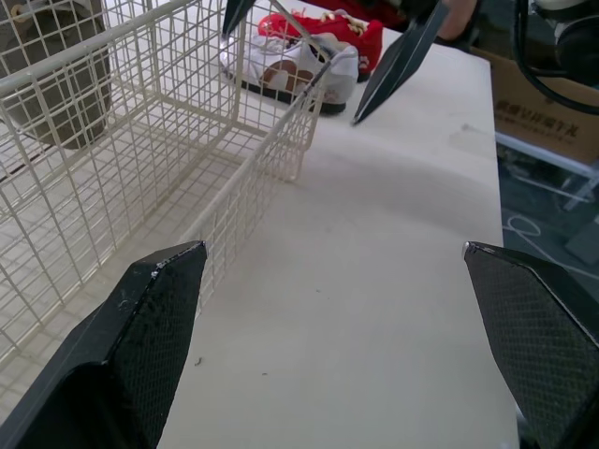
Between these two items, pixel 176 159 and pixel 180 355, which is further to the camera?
pixel 176 159

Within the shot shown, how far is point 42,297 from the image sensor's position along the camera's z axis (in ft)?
0.712

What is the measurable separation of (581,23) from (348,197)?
0.676 feet

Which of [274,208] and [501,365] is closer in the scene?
[501,365]

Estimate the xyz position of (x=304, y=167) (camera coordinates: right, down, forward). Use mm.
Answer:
(1, -50, 344)

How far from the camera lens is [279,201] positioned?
12.12 inches

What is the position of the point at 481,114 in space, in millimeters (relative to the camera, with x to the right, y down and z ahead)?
(237, -143, 493)

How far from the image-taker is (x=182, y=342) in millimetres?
80

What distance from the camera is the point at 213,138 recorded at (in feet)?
1.119

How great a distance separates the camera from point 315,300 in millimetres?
249

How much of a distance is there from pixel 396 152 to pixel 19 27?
0.320 metres

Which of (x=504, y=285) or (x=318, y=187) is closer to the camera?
(x=504, y=285)

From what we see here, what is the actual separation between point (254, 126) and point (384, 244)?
0.556 feet

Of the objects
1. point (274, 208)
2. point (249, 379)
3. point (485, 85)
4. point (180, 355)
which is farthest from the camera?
point (485, 85)

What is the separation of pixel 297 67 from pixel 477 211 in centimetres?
22.5

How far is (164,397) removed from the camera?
2.78 inches

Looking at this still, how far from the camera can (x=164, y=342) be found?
71 mm

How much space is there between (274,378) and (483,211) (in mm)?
254

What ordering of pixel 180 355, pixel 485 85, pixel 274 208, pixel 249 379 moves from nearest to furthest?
pixel 180 355
pixel 249 379
pixel 274 208
pixel 485 85

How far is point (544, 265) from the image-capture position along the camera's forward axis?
0.074m

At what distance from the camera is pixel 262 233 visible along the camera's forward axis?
0.924 feet

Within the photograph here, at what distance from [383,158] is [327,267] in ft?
0.521

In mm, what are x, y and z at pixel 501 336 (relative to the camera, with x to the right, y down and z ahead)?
(44, 26, 83)
